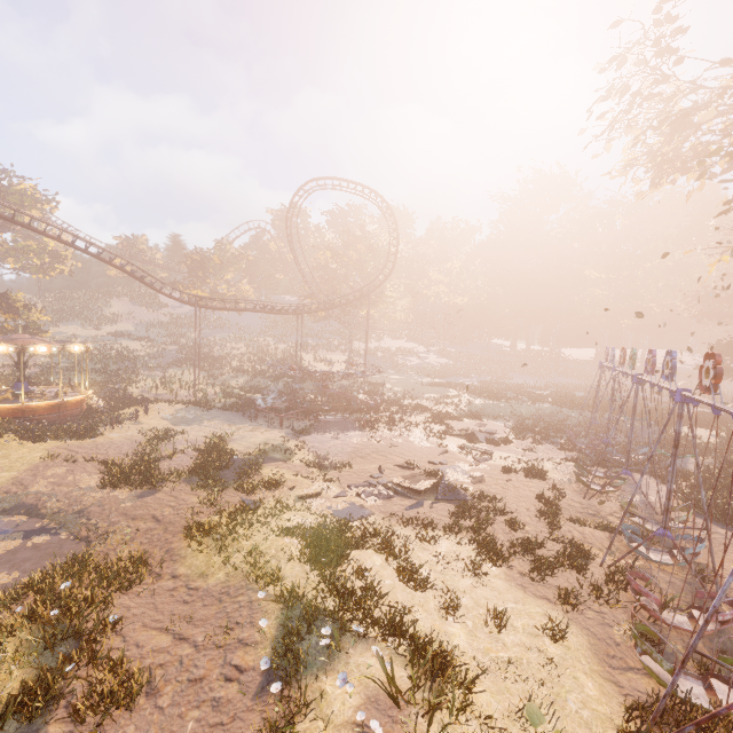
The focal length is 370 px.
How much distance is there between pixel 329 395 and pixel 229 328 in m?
37.0

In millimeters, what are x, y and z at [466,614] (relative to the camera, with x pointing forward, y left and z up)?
(9852, -2694, -6665)

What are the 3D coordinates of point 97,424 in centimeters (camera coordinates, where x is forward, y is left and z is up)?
(2416, 1770, -381)

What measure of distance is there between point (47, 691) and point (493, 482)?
686 inches

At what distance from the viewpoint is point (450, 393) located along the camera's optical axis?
140 ft

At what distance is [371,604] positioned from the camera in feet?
31.2

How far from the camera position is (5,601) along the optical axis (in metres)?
9.20

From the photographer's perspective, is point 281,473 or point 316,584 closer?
point 316,584

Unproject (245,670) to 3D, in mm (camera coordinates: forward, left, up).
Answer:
(7539, 2486, -6255)

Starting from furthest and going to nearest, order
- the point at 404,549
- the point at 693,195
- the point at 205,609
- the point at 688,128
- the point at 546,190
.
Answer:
the point at 546,190
the point at 693,195
the point at 688,128
the point at 404,549
the point at 205,609

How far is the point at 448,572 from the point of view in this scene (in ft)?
37.9

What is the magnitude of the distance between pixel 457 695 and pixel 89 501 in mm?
14416

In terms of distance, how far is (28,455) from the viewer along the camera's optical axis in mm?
18266

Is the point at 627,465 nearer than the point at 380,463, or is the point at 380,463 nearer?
the point at 627,465

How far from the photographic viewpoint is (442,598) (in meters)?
10.4

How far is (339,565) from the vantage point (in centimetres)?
1088

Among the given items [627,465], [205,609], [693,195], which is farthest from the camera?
[693,195]

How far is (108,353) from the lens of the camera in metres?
46.7

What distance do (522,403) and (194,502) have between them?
104 ft

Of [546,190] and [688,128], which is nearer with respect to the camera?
[688,128]

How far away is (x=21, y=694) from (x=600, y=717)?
10.8m

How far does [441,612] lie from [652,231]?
82132 mm

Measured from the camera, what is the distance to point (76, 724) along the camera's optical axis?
639cm
